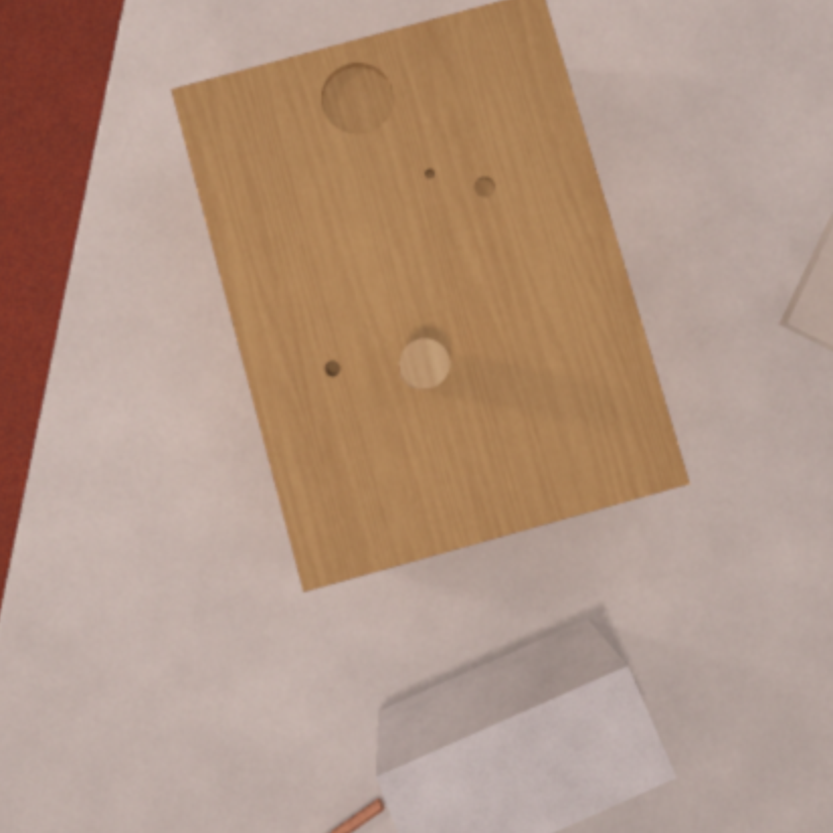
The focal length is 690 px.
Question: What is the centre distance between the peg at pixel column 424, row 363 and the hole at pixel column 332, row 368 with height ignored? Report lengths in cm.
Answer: 3.3

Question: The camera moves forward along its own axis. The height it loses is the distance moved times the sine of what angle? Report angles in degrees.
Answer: 87

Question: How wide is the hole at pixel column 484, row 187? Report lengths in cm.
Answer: 0.8

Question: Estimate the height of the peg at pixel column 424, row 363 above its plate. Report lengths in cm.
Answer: 4.0

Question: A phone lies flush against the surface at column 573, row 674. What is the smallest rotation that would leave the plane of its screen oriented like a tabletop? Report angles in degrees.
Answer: 90

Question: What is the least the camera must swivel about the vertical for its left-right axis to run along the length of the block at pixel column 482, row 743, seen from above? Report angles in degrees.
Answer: 23

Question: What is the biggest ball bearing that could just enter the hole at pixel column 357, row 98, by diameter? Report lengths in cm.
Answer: 2.9

